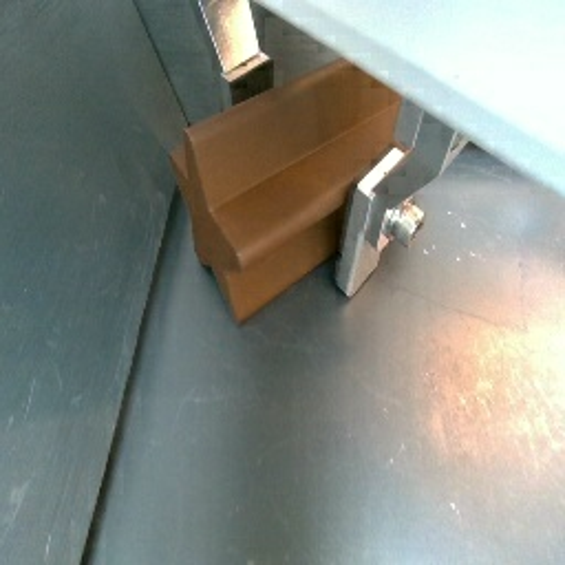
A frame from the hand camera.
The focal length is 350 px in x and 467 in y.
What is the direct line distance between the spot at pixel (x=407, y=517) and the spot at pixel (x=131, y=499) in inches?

3.1 in.

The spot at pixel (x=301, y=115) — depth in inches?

5.0 in.

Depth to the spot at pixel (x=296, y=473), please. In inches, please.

4.0 in.

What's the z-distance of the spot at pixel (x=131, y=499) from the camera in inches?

3.9 in.

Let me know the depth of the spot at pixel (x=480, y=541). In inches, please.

3.7 in.

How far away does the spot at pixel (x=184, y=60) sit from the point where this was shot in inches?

6.8 in.

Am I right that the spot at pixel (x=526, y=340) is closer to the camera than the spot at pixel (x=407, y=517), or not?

No.

